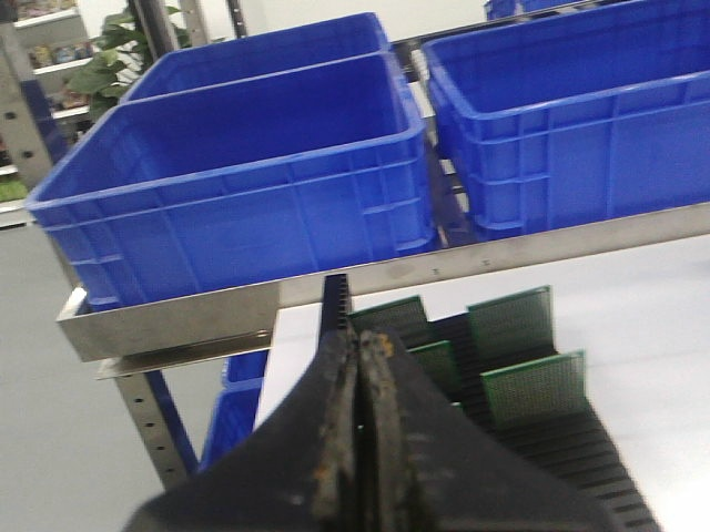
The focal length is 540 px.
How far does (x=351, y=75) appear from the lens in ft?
2.639

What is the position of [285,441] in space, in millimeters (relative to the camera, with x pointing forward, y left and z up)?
(75, 10, -27)

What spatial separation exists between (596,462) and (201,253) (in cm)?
43.6

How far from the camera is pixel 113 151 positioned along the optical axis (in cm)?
76.4

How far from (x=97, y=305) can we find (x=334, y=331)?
0.592 metres

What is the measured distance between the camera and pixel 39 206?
1.813 ft

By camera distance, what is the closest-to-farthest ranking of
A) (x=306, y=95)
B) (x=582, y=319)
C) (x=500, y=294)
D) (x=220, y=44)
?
(x=582, y=319), (x=500, y=294), (x=306, y=95), (x=220, y=44)

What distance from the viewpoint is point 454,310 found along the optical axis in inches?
22.04

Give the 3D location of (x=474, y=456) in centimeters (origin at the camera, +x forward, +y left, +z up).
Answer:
(7.0, -1.5, -2.7)

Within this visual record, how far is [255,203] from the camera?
57.2 centimetres

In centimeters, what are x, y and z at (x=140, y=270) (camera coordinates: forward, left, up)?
(61.1, 24.1, -3.3)

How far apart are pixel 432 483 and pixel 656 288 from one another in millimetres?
545

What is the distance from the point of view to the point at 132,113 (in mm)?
823

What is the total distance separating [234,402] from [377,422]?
3.261 feet

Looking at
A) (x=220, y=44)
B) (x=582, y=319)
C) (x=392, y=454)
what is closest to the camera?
(x=392, y=454)

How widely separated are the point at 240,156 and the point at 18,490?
121.4cm

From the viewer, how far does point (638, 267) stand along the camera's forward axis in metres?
0.569

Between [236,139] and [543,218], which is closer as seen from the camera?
[543,218]

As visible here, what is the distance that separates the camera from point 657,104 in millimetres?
539

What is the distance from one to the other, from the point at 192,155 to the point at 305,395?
0.821 m

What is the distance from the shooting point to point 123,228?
1.897 ft

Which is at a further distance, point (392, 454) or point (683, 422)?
point (683, 422)

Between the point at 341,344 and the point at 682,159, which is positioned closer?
the point at 341,344
